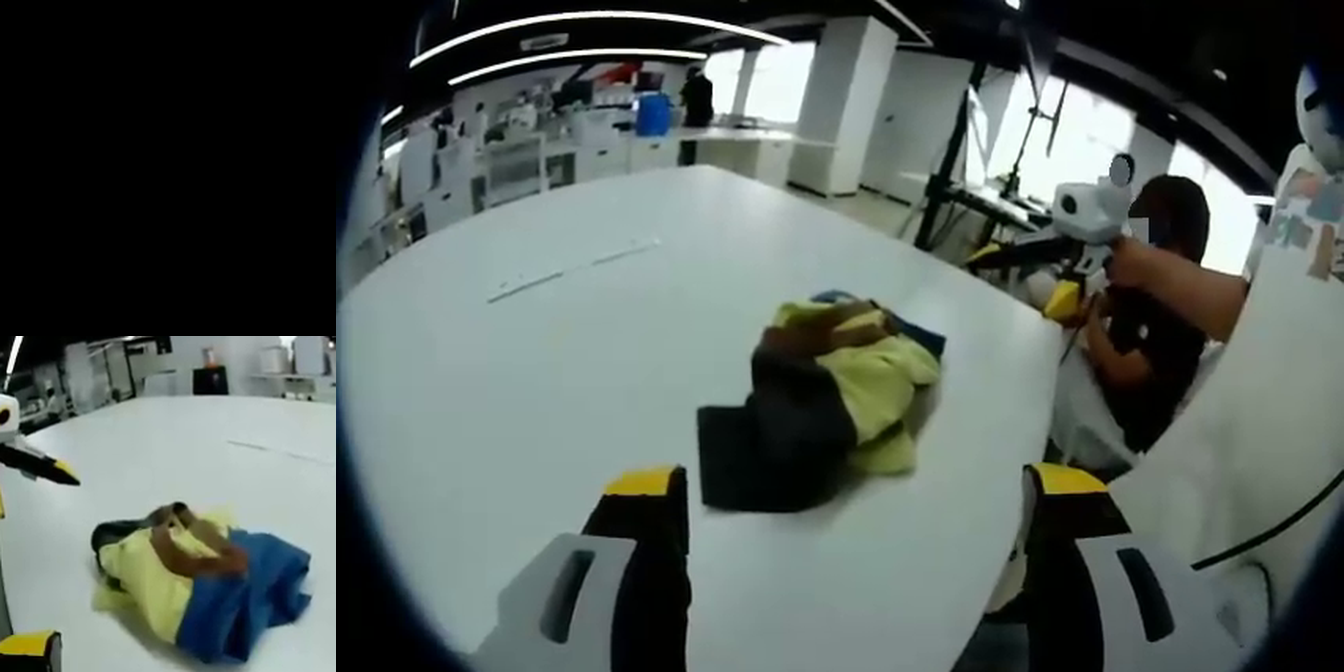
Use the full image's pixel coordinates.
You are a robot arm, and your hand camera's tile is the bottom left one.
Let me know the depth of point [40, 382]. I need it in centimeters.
503.8 cm
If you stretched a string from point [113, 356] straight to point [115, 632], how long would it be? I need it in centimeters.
594.4 cm
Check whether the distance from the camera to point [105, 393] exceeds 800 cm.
No
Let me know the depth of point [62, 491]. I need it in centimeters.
61.5 cm
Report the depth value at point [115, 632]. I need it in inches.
9.7 in
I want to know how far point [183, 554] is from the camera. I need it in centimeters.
24.0 cm
